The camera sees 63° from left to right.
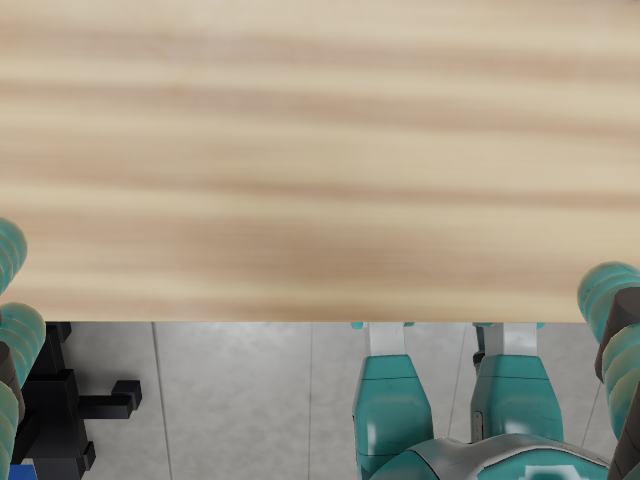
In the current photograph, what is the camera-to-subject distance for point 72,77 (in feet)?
1.08

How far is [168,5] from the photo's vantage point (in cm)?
31.4

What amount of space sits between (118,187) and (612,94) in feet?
1.11

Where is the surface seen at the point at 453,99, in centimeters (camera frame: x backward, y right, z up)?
(-34.2, 8.8, 9.3)

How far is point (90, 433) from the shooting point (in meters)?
1.43

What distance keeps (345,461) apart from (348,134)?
4.471ft

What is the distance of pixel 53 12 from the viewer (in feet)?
1.03

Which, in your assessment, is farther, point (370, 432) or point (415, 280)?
point (370, 432)

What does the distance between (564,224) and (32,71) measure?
0.38m

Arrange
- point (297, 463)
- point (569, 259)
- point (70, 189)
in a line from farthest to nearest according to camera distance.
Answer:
1. point (297, 463)
2. point (569, 259)
3. point (70, 189)

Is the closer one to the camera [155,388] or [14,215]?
[14,215]

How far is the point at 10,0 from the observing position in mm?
310

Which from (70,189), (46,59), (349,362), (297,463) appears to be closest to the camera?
(46,59)

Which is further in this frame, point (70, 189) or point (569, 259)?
point (569, 259)

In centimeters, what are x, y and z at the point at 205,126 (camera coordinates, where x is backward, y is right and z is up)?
(-34.3, -7.6, 7.5)

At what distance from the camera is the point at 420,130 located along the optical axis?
1.146 ft

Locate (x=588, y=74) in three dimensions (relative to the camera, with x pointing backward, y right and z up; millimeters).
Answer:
(-339, 176, 108)

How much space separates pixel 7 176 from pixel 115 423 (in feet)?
4.11

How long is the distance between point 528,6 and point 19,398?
33.7 centimetres

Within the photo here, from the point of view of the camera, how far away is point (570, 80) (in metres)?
0.34

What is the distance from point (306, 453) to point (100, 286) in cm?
125.2

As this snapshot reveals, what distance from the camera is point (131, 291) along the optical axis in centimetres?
39.0

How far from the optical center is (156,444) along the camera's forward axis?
145.7 cm
